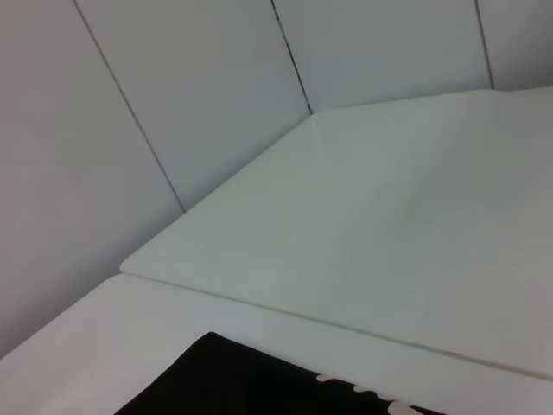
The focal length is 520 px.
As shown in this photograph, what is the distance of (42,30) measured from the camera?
2.556 feet

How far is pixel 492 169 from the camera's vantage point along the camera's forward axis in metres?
0.676

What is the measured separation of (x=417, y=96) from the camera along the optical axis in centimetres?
100.2

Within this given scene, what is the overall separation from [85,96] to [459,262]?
61.9 centimetres

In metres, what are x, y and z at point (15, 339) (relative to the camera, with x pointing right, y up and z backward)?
(-0.410, -0.201, -0.815)

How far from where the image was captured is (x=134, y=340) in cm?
64.5

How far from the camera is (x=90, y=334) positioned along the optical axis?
700mm

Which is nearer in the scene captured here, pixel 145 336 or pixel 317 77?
pixel 145 336

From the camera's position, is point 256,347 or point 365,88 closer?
point 256,347

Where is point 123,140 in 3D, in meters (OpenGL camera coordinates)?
(-0.267, 0.115, -0.884)

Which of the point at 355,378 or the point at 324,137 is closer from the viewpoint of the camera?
the point at 355,378

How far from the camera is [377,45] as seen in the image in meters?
0.980

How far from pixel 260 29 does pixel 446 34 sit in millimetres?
356

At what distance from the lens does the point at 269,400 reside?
1.536 feet

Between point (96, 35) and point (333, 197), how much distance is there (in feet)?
1.487

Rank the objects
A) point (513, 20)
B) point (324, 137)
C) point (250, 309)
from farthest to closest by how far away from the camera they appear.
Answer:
1. point (324, 137)
2. point (513, 20)
3. point (250, 309)

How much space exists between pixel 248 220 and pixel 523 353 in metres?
0.481

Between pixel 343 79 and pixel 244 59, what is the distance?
20.4cm

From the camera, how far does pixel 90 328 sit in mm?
712

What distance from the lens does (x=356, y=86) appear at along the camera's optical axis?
3.483 feet

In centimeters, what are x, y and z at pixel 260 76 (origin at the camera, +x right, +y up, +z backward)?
(-4.3, 26.8, -105.8)

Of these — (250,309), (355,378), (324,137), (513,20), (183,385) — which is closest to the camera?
(355,378)

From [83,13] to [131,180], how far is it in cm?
27.2
